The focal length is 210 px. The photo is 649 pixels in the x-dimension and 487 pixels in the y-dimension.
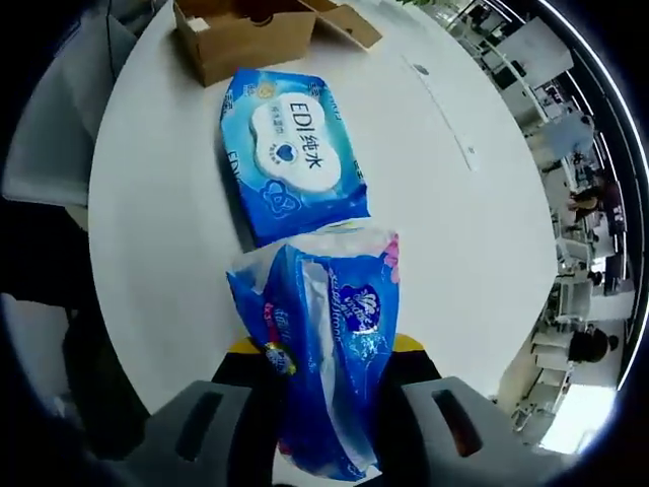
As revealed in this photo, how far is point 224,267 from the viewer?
0.578 ft

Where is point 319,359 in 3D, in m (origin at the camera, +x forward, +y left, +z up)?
(0.062, 0.002, -0.039)

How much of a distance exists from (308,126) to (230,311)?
0.181 metres

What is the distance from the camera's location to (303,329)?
66 millimetres

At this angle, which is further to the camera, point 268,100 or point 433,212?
point 433,212

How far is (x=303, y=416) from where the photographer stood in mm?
58

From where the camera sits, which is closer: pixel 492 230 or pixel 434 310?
pixel 434 310

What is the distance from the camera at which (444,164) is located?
0.272m

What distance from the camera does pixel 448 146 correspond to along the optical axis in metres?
0.284

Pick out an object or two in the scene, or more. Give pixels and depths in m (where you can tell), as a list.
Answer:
- blue tissue pack [325, 346]: 0.063 m
- small round port [421, 68]: 0.318 m
- grey chair [52, 132]
- shoe box [243, 30]

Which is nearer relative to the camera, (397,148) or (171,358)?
(171,358)

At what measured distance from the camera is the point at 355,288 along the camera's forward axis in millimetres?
76

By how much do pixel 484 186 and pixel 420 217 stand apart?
0.194 m

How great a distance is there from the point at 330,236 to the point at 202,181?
16.0cm

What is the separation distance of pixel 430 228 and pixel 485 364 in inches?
11.34

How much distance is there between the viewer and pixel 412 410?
43 millimetres

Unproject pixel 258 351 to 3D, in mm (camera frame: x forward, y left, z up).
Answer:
(80, 29, -48)

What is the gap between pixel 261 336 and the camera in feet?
0.250
